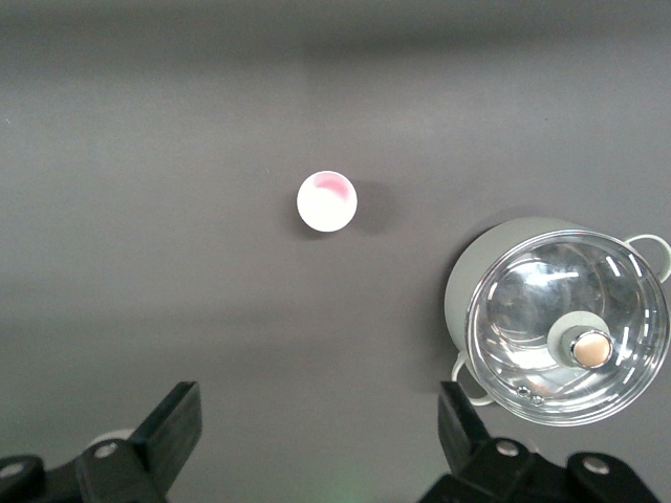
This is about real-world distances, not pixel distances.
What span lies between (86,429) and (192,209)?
42.0 centimetres

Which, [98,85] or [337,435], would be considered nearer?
[98,85]

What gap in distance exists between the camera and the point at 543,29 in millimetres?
548

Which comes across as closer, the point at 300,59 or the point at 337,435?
the point at 300,59

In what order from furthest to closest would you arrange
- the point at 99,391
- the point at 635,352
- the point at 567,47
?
the point at 99,391
the point at 567,47
the point at 635,352

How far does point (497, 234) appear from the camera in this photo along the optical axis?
21.49 inches

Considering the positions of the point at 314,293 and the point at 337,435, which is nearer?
the point at 314,293

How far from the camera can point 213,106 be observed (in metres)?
0.58

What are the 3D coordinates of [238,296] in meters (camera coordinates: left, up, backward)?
(0.154, -0.066, -0.626)

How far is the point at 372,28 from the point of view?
555 millimetres

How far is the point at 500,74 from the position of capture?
56.0 cm

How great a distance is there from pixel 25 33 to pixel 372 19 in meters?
0.49

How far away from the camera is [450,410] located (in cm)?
12.9

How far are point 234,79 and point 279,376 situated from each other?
454mm

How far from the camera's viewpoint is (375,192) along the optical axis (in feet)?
1.95

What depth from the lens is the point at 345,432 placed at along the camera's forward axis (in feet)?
2.17

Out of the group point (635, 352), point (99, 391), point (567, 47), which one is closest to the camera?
point (635, 352)

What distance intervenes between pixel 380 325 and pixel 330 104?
1.102 ft

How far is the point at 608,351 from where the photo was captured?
1.393ft

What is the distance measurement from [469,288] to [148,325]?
487mm

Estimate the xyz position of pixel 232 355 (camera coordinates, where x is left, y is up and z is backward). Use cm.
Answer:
(16.9, -16.3, -64.3)

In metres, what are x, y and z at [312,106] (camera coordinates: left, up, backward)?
(0.036, 0.209, -0.576)

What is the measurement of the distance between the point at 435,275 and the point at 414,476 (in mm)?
344
